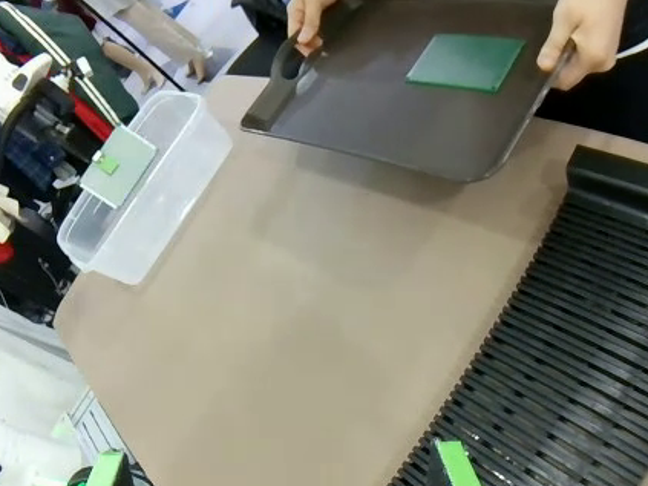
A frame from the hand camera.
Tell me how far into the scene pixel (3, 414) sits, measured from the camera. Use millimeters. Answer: 1785
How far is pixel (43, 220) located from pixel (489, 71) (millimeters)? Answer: 2051
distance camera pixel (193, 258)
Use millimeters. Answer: 810
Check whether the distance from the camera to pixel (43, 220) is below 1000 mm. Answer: No.
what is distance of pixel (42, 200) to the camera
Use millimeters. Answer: 1897
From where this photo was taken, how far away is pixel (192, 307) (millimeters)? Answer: 753
